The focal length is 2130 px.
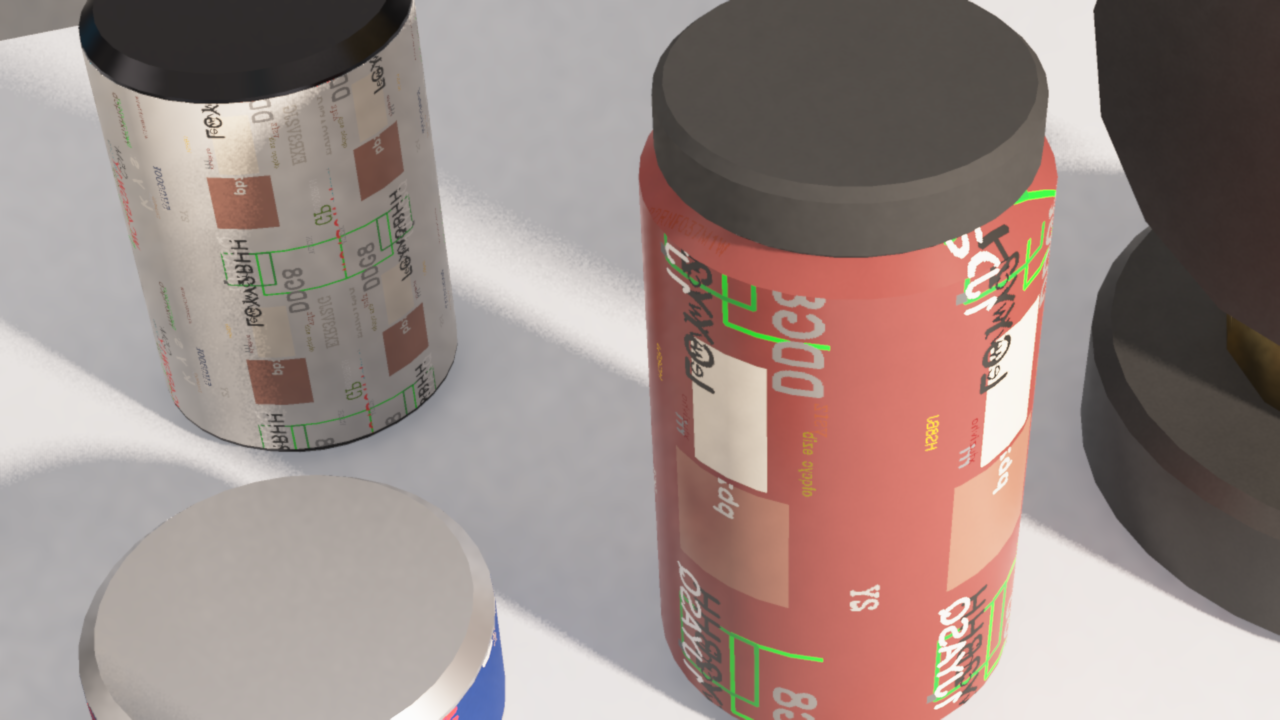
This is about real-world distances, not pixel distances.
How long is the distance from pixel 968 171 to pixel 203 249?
194 mm

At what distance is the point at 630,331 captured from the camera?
1.800ft

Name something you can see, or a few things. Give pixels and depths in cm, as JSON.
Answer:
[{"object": "can", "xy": [279, 209], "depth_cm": 46.7}]

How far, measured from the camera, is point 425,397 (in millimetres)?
524

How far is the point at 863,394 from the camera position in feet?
1.229

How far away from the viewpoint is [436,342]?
1.710ft

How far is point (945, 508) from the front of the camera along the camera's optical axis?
0.399 metres

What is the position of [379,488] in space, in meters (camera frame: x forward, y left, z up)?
(0.459, 0.056, -0.028)

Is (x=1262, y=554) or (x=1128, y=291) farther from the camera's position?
(x=1128, y=291)

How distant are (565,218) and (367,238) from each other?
112 mm

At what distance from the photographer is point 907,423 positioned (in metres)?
0.381

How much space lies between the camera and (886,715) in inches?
17.08

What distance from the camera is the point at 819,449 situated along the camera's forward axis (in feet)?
1.261

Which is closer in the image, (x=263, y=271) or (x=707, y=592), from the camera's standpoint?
(x=707, y=592)

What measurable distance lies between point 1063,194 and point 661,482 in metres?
0.205

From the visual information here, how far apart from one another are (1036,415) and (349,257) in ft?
0.558

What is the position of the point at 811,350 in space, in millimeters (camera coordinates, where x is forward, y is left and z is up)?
(369, -30, 2)

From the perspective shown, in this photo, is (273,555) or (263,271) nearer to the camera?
(273,555)
